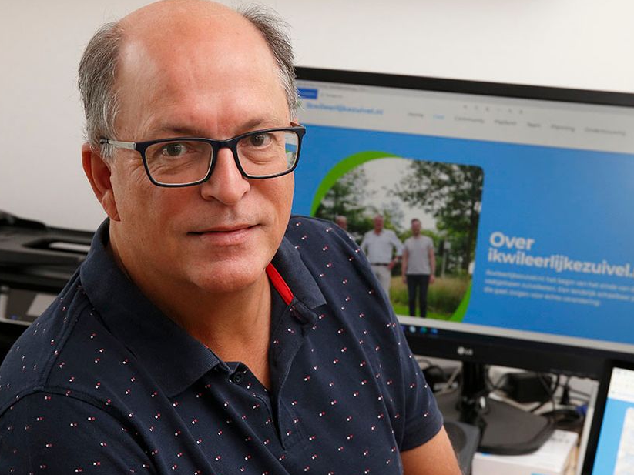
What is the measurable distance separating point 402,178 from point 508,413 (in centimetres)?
44

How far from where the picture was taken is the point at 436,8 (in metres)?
1.70

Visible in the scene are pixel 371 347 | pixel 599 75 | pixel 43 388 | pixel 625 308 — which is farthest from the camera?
pixel 599 75

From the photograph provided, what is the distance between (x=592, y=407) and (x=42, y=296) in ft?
3.00

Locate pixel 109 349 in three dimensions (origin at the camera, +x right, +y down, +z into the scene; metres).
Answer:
(-0.20, 0.11, 0.88)

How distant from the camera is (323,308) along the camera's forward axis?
3.63ft

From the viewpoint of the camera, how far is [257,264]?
906mm

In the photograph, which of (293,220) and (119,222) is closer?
(119,222)

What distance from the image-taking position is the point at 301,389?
1.02 meters

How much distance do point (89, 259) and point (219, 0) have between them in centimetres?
95

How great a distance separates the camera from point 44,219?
1913mm

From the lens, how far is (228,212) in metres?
0.87

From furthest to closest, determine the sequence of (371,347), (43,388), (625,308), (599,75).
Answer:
(599,75) > (625,308) > (371,347) > (43,388)

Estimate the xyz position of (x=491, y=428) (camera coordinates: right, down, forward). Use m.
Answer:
(0.29, 0.31, 1.48)

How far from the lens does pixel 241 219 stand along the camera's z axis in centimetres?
88

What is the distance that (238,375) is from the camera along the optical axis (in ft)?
3.11

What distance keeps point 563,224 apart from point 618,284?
4.9 inches

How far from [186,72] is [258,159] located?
11 cm

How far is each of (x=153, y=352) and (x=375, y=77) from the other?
0.72m

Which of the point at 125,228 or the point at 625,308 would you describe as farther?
the point at 625,308

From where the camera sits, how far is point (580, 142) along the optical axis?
140 cm

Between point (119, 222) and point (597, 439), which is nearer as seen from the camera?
point (119, 222)

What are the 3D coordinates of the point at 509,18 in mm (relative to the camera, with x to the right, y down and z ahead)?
(358, -407, 1675)
